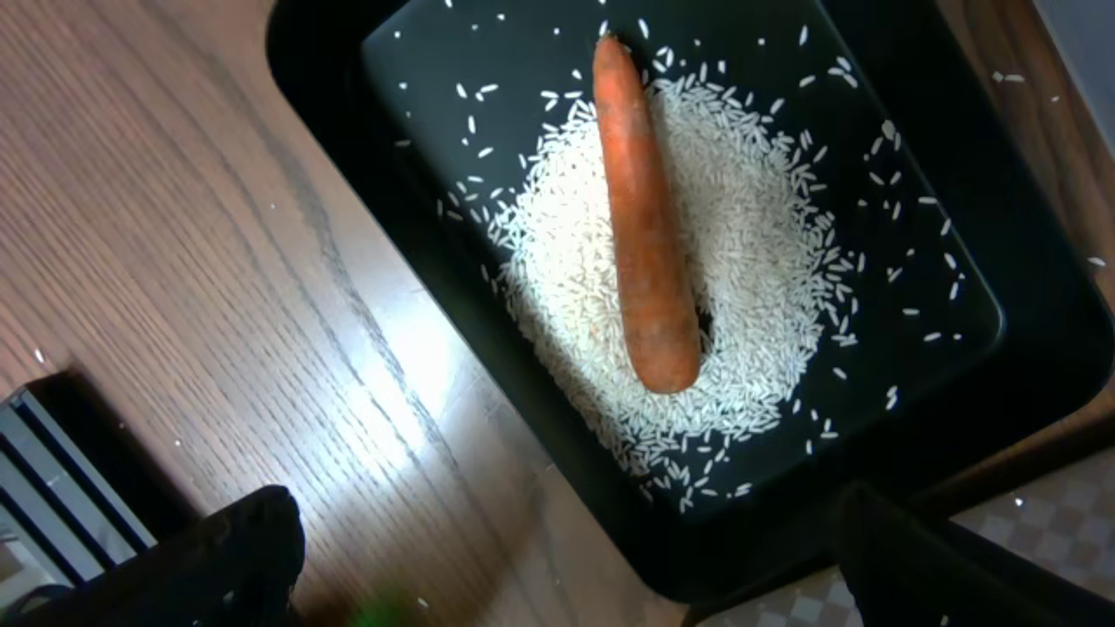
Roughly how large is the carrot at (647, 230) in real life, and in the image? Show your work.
Real span ≈ 12.7 cm
Edge pixels: (623, 47), (670, 392)
Apparent span = √((670 − 623)² + (392 − 47)²) = 348 px
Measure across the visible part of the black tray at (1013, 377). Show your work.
Real span ≈ 18.7 cm
Edge pixels: (462, 332), (952, 41)
Apparent span = √((952 − 462)² + (332 − 41)²) = 570 px
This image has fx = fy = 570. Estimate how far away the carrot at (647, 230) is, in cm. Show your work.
Depth = focal length × real span ÷ apparent span = 570 × 12.7 ÷ 348 = 20.8 cm
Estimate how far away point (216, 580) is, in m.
0.074
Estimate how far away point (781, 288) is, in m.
0.228
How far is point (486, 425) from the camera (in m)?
0.255
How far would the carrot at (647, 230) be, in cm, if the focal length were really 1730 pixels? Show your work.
Depth = focal length × real span ÷ apparent span = 1730 × 12.7 ÷ 348 = 63.1 cm
